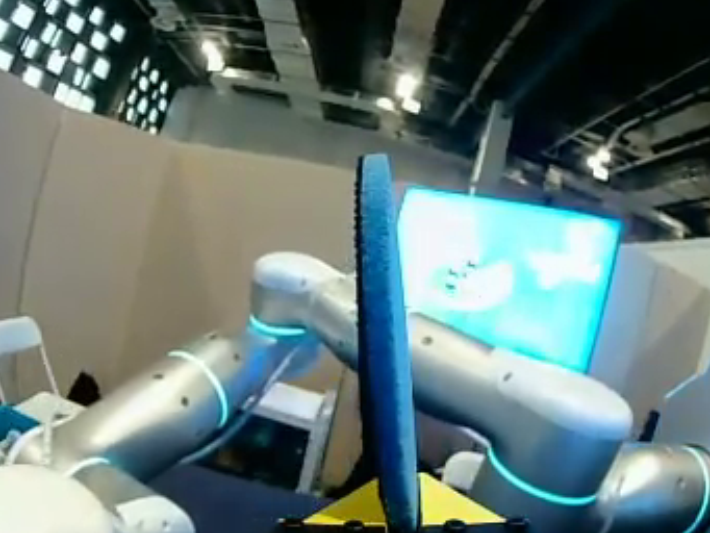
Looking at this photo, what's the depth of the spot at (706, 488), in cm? 32.9 centimetres, roughly.
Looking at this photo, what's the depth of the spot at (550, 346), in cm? 164.9 centimetres, roughly.
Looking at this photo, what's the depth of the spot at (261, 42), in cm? 740.0 centimetres, roughly.
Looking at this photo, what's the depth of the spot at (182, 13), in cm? 649.3 centimetres, roughly.
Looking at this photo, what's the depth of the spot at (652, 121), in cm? 594.6 centimetres, roughly.
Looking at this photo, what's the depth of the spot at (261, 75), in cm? 837.3 centimetres, roughly.
